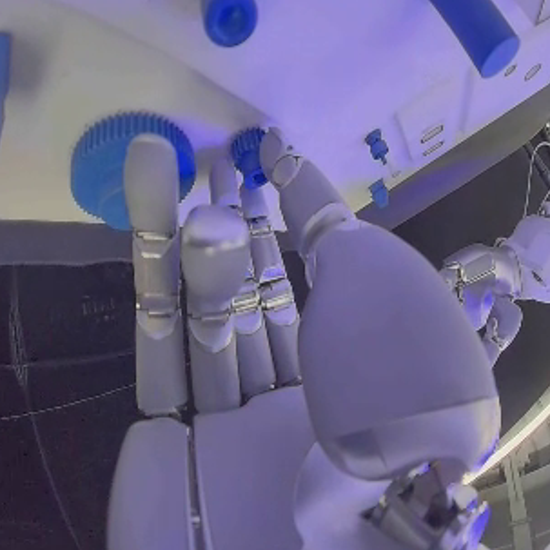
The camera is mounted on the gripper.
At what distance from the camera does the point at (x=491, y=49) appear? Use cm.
4.2 cm.
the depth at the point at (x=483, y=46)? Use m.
0.044 m.
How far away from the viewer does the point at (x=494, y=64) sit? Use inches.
1.8 in.
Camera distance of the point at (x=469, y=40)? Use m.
0.048 m.
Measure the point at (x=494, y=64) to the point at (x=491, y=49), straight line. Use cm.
0.7 cm.
